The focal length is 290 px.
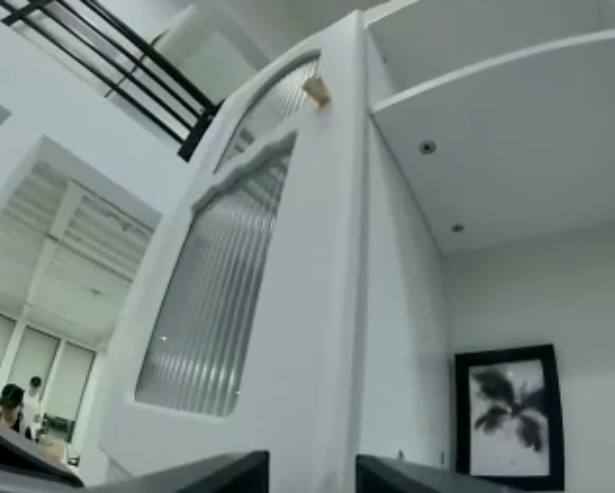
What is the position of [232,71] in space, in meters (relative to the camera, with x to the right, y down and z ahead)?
(-0.846, -2.055, 3.248)

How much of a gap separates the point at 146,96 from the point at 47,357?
5031 millimetres

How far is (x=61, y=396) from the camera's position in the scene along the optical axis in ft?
13.146

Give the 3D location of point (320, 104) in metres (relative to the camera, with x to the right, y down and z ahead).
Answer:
(0.011, -0.130, 0.266)

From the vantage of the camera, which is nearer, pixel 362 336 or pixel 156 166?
pixel 362 336

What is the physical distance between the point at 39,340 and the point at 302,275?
248.91 inches

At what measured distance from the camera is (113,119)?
1462 millimetres

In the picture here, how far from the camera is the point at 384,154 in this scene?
0.258 metres

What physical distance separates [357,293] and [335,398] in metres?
0.052

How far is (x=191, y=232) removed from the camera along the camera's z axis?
343 millimetres

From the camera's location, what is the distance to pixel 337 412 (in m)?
0.109

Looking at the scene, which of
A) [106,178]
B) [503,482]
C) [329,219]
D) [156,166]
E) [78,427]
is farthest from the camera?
[78,427]

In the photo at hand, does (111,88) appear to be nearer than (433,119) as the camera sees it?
No

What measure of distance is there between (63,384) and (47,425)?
2.767 feet

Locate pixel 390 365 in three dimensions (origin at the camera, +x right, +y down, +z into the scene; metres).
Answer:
(0.049, 0.068, 0.157)

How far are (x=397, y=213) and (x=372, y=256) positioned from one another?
0.087 m

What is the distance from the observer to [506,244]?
348 mm

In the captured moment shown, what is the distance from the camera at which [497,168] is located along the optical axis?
0.273 meters

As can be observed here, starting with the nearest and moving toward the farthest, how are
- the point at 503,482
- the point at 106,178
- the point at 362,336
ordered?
the point at 362,336 < the point at 503,482 < the point at 106,178

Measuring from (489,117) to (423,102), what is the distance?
61 mm

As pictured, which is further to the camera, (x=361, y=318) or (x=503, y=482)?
(x=503, y=482)

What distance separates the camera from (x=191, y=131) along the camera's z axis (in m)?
2.130

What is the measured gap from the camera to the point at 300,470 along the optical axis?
4.06 inches
